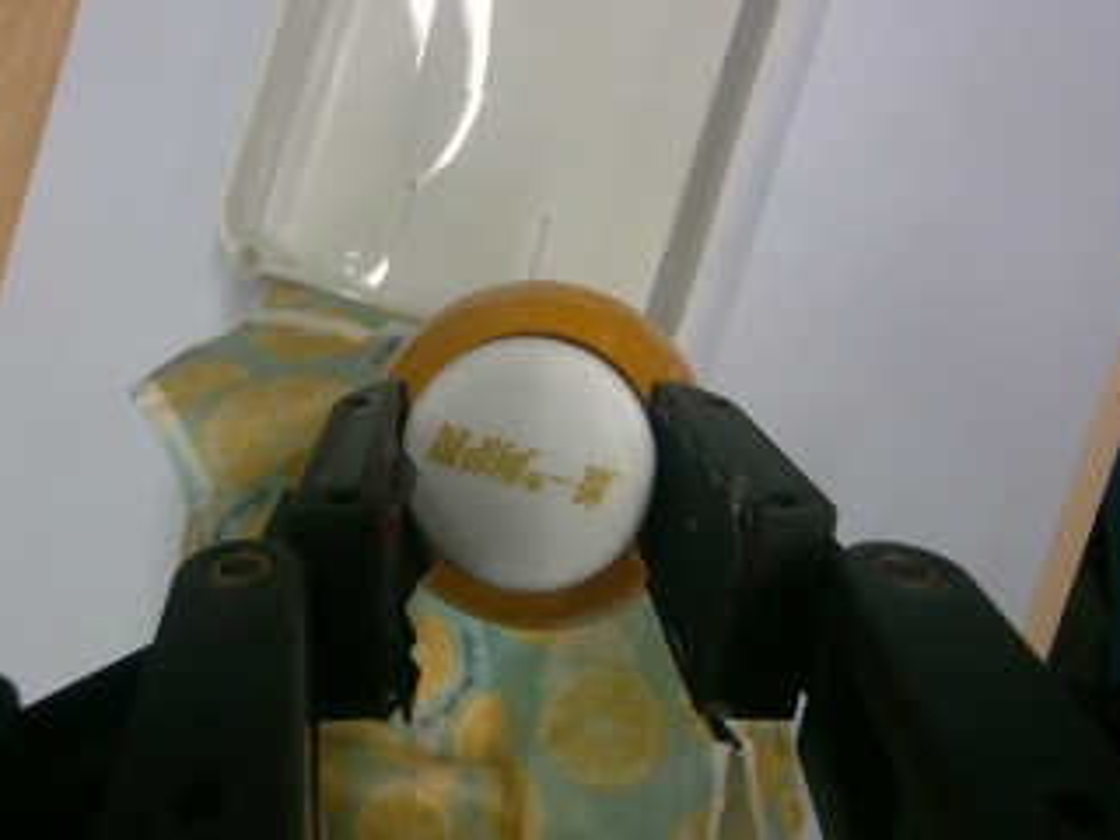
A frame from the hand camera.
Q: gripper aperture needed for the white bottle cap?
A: 0.029 meters.
